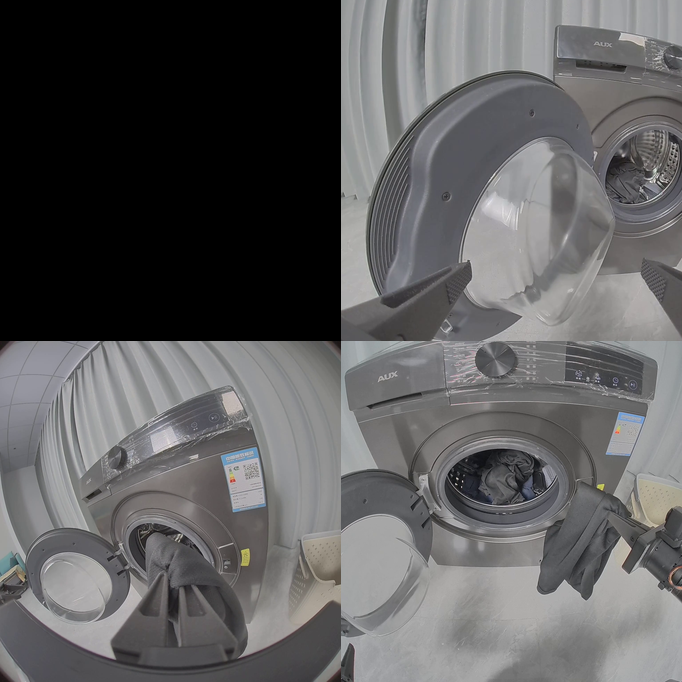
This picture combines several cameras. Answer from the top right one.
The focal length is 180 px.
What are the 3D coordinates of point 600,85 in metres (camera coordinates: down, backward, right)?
(-0.204, -0.365, 0.200)

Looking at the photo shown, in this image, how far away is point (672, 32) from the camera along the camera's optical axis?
591 millimetres

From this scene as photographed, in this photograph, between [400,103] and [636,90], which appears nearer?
[636,90]

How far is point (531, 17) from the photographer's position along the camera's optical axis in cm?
72.7

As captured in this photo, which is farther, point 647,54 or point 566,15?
point 566,15

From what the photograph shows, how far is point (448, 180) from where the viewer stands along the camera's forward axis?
156 mm

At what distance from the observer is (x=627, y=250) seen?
0.53 meters

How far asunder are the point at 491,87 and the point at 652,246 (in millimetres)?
728

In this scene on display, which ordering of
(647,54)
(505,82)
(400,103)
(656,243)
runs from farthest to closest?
(400,103)
(656,243)
(647,54)
(505,82)

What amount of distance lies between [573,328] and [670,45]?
2.902ft

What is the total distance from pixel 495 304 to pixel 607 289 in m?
0.60

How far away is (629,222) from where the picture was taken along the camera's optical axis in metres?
0.49

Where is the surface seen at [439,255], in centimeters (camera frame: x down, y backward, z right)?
(8.0, -16.3, -7.1)

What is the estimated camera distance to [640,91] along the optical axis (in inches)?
13.46

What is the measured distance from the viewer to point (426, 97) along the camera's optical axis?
3.186 feet

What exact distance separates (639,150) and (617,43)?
0.51 meters

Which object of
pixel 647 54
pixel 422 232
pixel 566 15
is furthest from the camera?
pixel 566 15

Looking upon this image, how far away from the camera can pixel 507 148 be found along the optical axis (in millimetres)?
194

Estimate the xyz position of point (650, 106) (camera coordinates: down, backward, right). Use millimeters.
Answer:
(-169, -357, 345)

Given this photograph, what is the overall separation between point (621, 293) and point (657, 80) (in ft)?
2.44

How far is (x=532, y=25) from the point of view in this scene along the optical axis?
29.37 inches

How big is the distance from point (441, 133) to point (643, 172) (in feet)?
2.42
